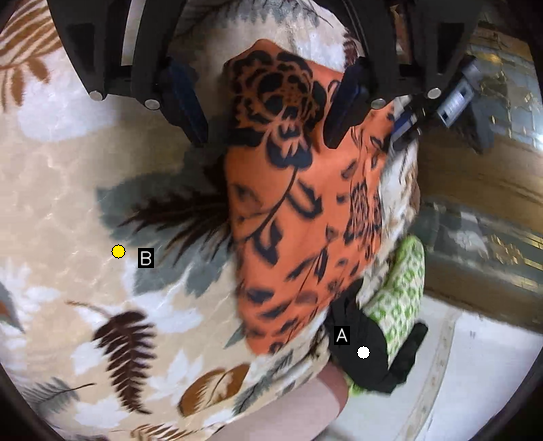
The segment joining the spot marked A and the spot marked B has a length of 54.0 centimetres.
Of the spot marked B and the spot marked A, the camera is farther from the spot marked A.
